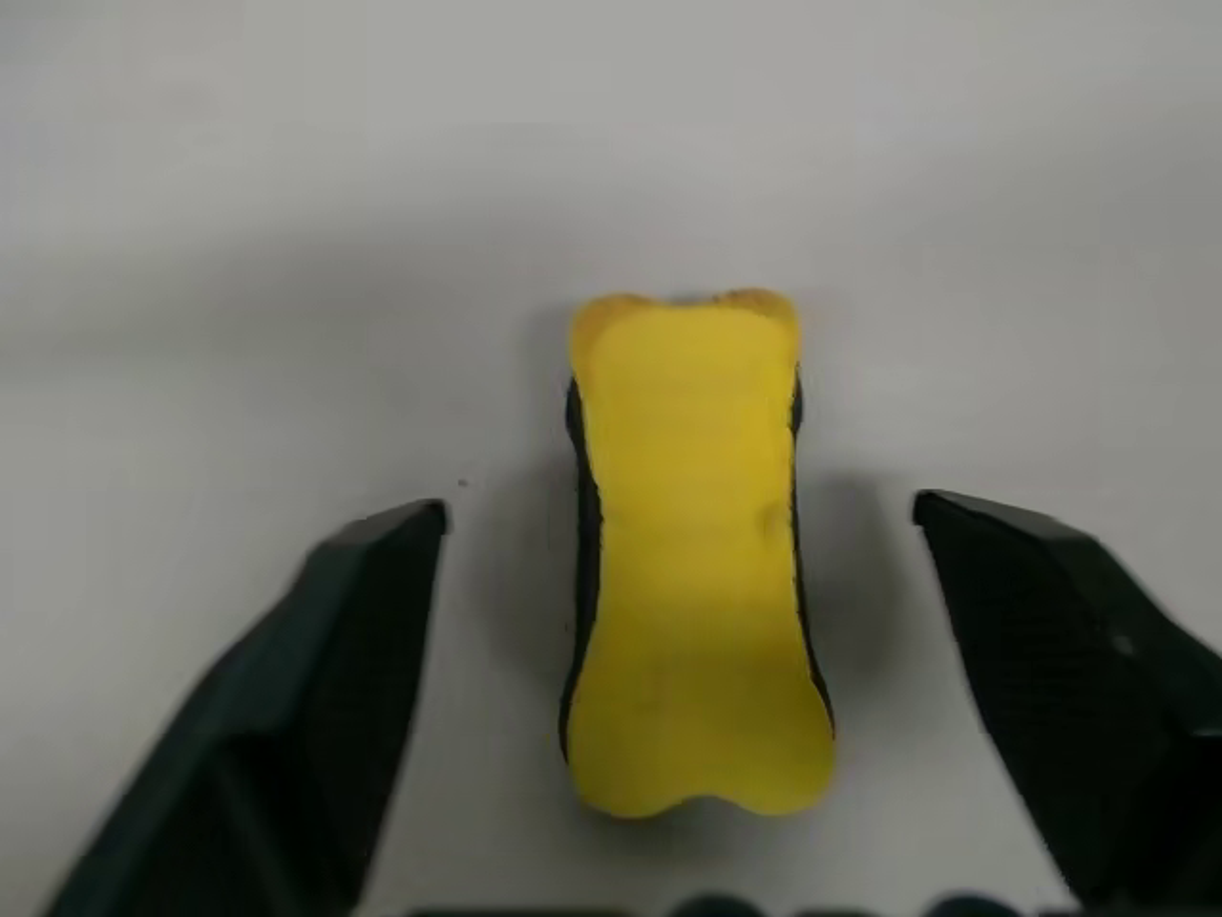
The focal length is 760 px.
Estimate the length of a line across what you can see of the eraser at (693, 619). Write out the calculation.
Real size ≈ 6.9 cm
Opposite edges: (685, 302), (698, 796)
Size in the image = √((698 - 685)² + (796 - 302)²) = 494 px
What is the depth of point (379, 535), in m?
0.082
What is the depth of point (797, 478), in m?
0.122
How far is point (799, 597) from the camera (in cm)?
11.0
